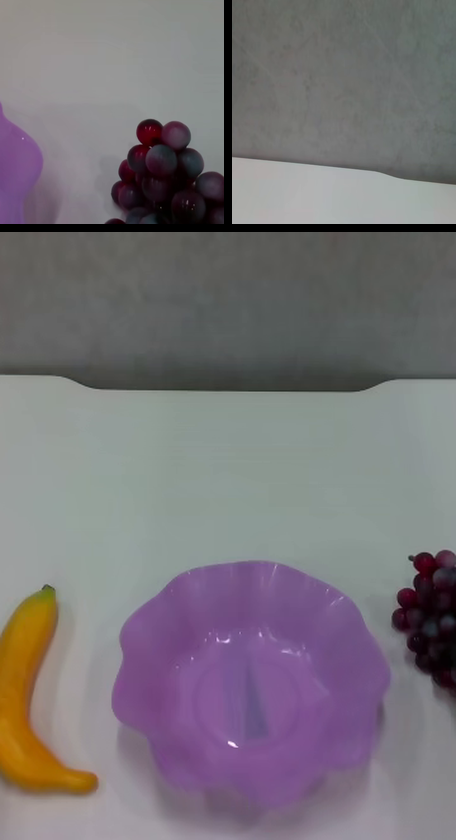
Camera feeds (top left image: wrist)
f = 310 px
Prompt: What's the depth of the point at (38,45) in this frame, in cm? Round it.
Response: About 38 centimeters

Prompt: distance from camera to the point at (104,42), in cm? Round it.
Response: About 38 centimeters

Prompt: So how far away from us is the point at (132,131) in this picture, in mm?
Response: About 281 millimeters

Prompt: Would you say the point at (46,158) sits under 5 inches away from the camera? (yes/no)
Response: No

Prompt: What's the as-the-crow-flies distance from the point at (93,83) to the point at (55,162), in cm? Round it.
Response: About 10 centimeters

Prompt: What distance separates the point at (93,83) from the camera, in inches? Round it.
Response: About 13 inches

